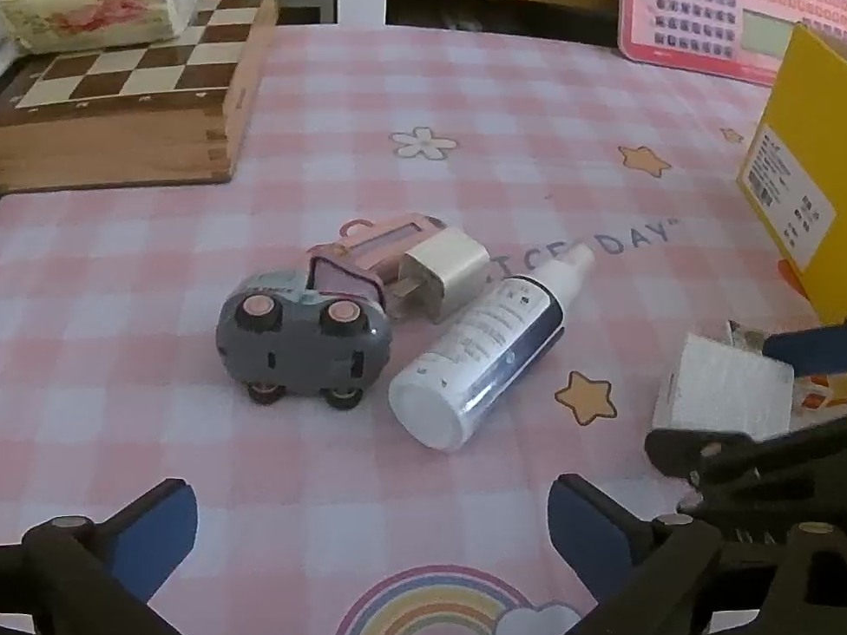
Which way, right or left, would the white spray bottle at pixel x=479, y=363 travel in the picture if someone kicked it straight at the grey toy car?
Left
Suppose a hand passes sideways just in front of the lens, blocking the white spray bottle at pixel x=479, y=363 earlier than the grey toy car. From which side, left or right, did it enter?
Right
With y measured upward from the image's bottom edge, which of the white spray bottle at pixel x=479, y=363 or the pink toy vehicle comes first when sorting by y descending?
The pink toy vehicle
